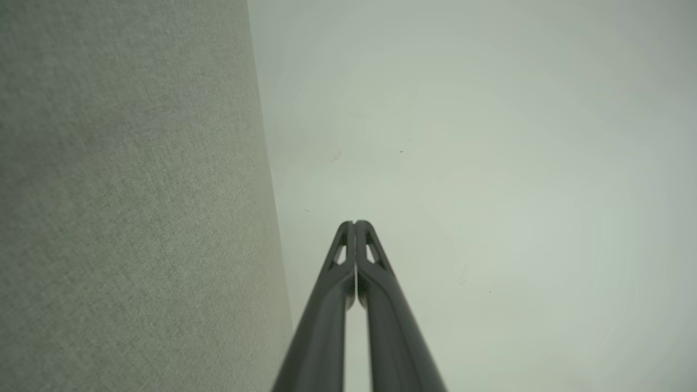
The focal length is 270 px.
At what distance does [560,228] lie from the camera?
674 millimetres

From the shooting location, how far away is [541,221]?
66.9 centimetres

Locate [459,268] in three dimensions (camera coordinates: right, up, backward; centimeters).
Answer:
(31.9, -22.5, -74.4)

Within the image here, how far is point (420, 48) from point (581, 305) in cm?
87.0

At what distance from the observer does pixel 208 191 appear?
8.20 inches

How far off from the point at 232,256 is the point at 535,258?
78.5cm

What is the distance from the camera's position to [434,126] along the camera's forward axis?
591 mm

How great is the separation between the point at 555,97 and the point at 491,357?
2.721 feet

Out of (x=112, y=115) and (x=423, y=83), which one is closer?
(x=112, y=115)

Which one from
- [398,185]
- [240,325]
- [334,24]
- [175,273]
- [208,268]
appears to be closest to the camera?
[175,273]

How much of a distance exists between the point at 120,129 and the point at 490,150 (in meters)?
0.652

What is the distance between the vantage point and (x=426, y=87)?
559mm

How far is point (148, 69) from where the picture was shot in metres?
0.152

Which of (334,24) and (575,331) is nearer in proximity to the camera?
(334,24)

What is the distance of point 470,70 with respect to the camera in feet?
1.774

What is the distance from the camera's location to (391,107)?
57.9 cm

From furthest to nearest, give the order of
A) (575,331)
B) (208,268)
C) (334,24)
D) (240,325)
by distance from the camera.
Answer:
(575,331), (334,24), (240,325), (208,268)

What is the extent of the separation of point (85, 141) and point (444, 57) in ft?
1.891

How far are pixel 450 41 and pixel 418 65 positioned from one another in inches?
2.85

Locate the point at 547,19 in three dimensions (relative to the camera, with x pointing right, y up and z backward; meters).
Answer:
(0.390, 0.325, -0.495)

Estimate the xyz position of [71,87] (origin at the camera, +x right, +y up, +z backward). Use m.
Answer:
(-0.119, 0.044, -0.111)

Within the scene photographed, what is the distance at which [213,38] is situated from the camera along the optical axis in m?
0.222
